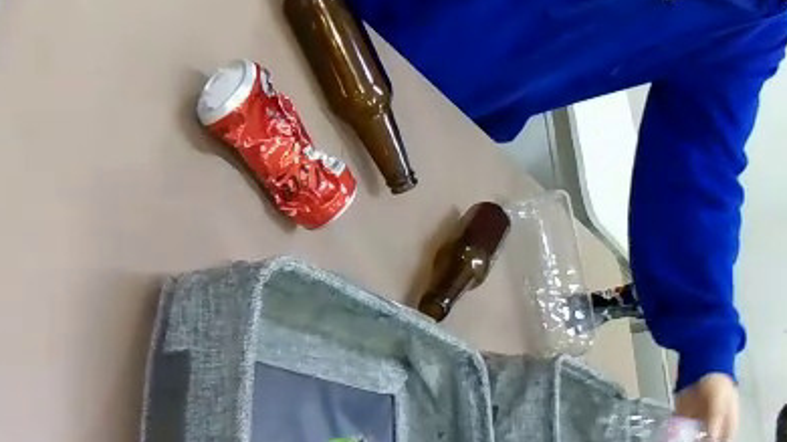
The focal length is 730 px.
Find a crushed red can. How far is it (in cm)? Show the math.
Pixel: (309, 184)
Endpoints: (215, 75), (338, 214)
Apparent span = sqrt((338 - 215)^2 + (214 - 75)^2) = 186 px
Physical span ≈ 12.6 cm
Depth = focal length * physical span / apparent span = 730 * 12.6 / 186 = 49.5 cm
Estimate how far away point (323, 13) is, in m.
0.561
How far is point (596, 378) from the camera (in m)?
0.744
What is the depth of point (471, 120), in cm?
90.2
